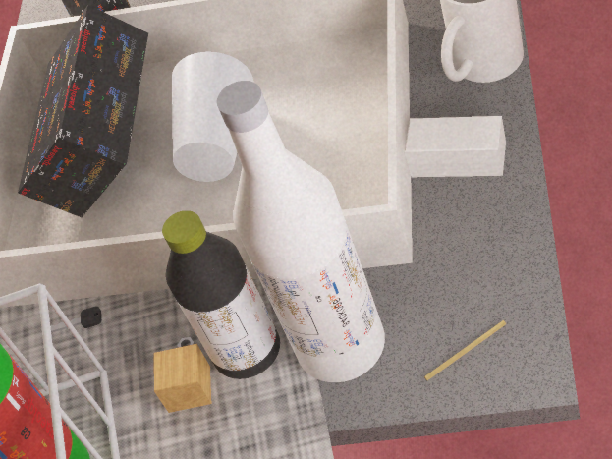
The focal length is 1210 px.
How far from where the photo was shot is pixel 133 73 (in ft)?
3.83

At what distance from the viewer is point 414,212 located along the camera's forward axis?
1080mm

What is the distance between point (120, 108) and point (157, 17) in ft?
0.46

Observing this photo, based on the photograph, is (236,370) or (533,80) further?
(533,80)

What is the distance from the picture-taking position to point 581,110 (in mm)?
2190

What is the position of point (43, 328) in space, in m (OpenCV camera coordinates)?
(-0.197, 0.075, 0.920)

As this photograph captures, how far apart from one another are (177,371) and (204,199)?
8.34 inches

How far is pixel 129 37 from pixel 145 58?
0.09 meters

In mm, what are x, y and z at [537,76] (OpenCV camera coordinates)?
(435, -287, 2265)

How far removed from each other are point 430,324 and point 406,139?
191 millimetres

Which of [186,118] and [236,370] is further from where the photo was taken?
[186,118]

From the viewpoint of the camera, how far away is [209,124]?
1109mm

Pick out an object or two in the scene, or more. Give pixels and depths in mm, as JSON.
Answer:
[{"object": "bottle", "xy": [300, 246], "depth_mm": 849}, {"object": "block", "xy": [456, 146], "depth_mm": 1065}, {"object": "key", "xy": [84, 319], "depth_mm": 1090}]

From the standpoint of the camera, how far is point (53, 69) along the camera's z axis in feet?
3.97

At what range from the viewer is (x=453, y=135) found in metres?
1.07

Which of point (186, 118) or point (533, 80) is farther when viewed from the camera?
point (533, 80)

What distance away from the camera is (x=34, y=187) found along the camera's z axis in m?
1.13

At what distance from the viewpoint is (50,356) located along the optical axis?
903mm
